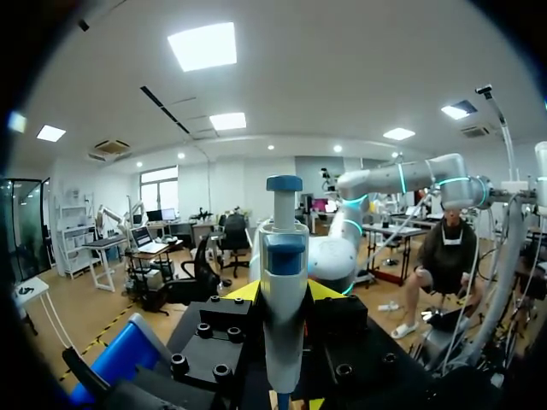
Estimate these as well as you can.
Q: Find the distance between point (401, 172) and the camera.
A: Roughly 49.8 cm
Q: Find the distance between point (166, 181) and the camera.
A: Roughly 497.2 cm
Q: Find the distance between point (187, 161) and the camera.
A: Roughly 460.9 cm
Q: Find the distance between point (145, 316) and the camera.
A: Roughly 138.0 cm
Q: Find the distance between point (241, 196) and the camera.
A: Roughly 505.1 cm
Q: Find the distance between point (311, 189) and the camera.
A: Roughly 553.6 cm
